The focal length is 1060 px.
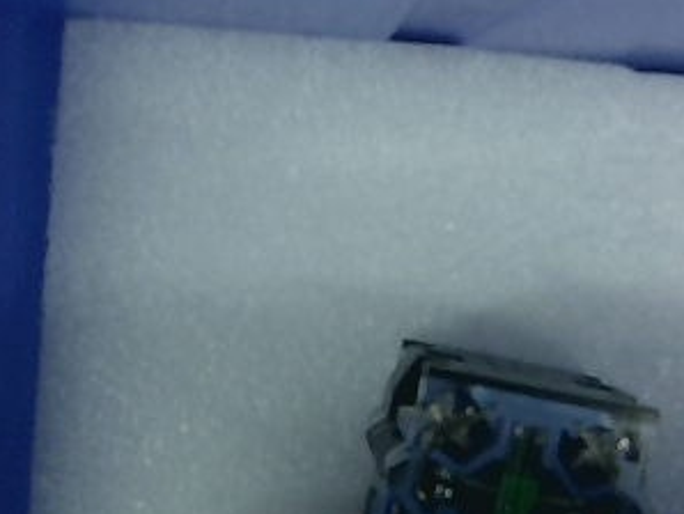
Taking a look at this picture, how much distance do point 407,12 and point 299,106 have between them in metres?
0.036

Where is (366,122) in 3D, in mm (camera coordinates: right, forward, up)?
(4, 169, 21)

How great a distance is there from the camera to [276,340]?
171mm

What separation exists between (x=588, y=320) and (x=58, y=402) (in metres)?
0.087

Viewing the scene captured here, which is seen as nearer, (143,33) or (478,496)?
(478,496)

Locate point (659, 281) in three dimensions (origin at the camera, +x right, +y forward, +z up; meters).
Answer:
(0.051, 0.174, -0.004)

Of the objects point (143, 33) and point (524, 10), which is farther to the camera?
point (143, 33)

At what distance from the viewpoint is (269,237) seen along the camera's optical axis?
16.9cm

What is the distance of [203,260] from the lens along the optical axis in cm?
16.9

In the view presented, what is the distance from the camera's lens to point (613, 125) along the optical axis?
0.560ft

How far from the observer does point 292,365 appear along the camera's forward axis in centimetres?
17.2

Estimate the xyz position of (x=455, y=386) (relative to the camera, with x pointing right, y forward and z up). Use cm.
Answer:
(1.5, 14.5, -1.8)

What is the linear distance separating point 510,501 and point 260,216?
0.059m

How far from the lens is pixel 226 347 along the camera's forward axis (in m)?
0.171

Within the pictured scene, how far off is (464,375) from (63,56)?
7.9 cm

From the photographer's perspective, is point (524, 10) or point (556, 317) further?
point (556, 317)

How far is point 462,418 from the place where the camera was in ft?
0.476

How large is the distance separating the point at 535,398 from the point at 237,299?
0.169 feet

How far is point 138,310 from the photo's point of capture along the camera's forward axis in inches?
6.68

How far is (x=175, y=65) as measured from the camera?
0.545 ft

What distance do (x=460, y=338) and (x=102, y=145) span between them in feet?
0.213
